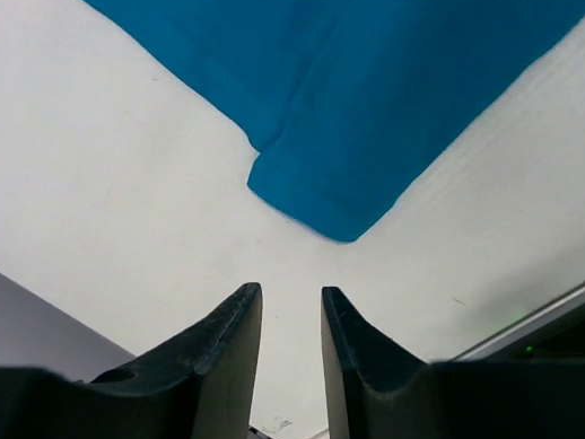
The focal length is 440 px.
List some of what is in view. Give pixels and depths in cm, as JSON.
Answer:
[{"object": "white bench", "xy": [86, 192], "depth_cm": 28.0}, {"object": "teal-blue soft cloth t-shirt", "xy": [323, 181], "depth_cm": 22.5}]

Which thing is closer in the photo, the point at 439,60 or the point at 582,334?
the point at 439,60

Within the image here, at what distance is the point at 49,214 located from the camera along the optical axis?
11.77 inches

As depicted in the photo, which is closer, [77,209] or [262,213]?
[262,213]

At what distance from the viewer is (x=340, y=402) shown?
0.075 meters

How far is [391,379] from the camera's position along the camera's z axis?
0.232ft

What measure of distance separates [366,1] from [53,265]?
28.0 cm

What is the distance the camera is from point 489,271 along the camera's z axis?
0.237 meters

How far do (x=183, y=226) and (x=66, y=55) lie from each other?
0.109m

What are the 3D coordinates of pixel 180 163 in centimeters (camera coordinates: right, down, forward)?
(-6.3, -3.1, 25.0)

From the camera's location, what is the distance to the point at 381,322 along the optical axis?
27.6cm

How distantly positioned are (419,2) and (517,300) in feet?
0.546

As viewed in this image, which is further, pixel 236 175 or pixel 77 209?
pixel 77 209

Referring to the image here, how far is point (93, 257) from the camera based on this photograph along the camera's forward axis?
1.021 feet

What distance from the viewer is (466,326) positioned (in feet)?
0.856

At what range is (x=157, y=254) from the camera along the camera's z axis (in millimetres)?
293

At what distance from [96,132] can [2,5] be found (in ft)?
0.233

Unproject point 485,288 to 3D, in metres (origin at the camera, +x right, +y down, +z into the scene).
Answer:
(0.109, 0.039, 0.243)
